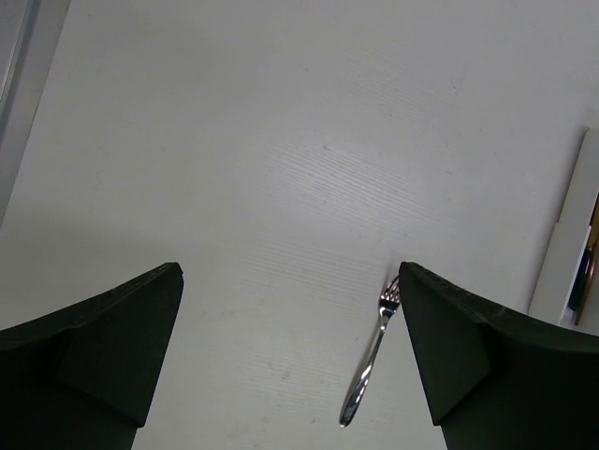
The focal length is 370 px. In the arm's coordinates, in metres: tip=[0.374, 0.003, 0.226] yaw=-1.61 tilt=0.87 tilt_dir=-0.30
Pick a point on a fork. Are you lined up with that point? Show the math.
Fork: at (389, 300)
Spot straight below the gripper: (233, 235)
Gap right in the image ≈ 0.170 m
Gap up in the image ≈ -0.077 m
Image right, in the arm's axes = (cos(yaw), sin(yaw)) = (cos(-1.61), sin(-1.61)) = (-0.039, -0.999)
Image up, in the arm's axes = (-sin(yaw), cos(yaw)) = (0.999, -0.039)
Move = gap right × image right + gap up × image up = 0.170 × (-0.039, -0.999) + (-0.077) × (0.999, -0.039) = (-0.084, -0.167) m
New position = tip + move = (0.374, 0.003) + (-0.084, -0.167) = (0.290, -0.164) m
Distance to move = √((-0.084)² + (-0.167)²) = 0.187 m
Lined up (within 0.02 m)? 0.187 ≥ 0.02, so no
